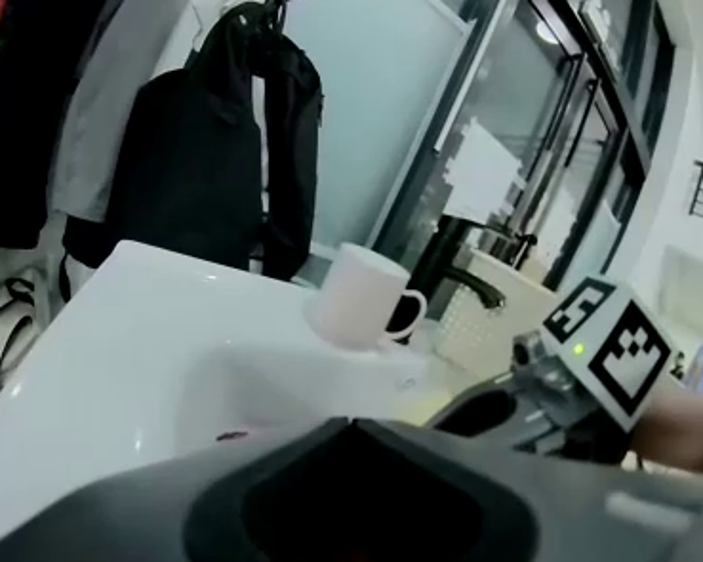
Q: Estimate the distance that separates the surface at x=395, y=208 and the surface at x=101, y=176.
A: 1031 mm.
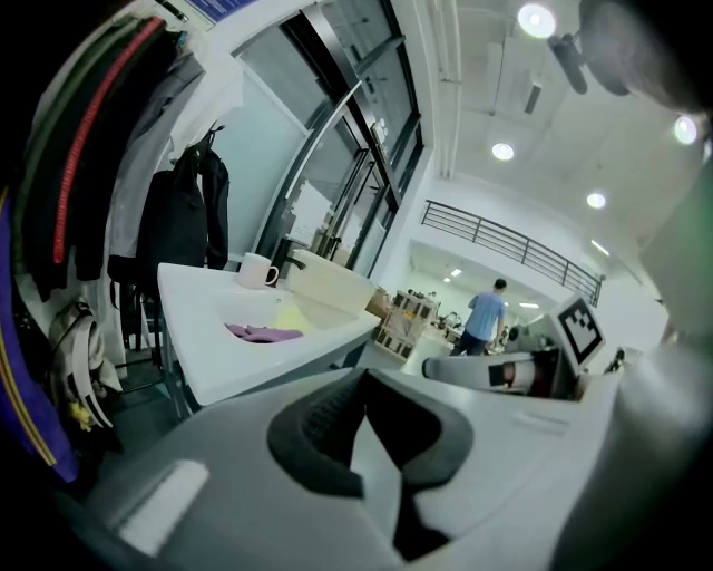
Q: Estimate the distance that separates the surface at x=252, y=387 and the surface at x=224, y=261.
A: 581 mm.
